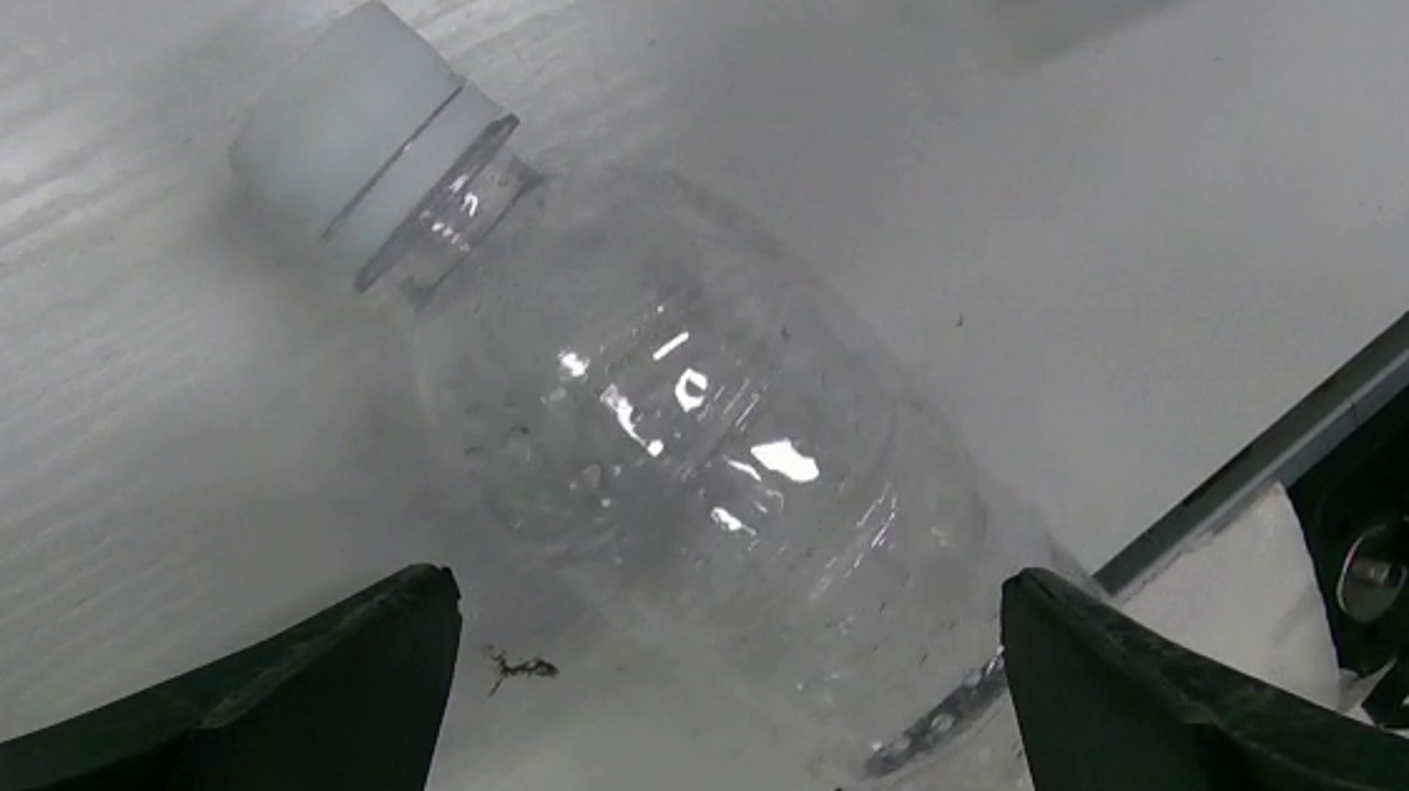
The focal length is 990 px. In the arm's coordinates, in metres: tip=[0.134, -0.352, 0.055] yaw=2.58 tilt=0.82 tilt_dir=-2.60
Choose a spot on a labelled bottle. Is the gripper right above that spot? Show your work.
Labelled bottle: pixel (656, 403)
Spot straight below the gripper: (653, 539)
Error right in the picture ≈ -0.001 m
Error up in the picture ≈ 0.026 m
Picture right, in the arm's axes = (cos(yaw), sin(yaw)) = (cos(2.58), sin(2.58)) = (-0.846, 0.533)
Picture up, in the arm's axes = (-sin(yaw), cos(yaw)) = (-0.533, -0.846)
Move = error right × picture right + error up × picture up = -0.001 × (-0.846, 0.533) + 0.026 × (-0.533, -0.846) = (-0.013, -0.023) m
New position = tip + move = (0.134, -0.352) + (-0.013, -0.023) = (0.121, -0.375) m
Distance to move = √((-0.013)² + (-0.023)²) = 0.026 m
Lined up (within 0.02 m)? 0.026 ≥ 0.02, so no
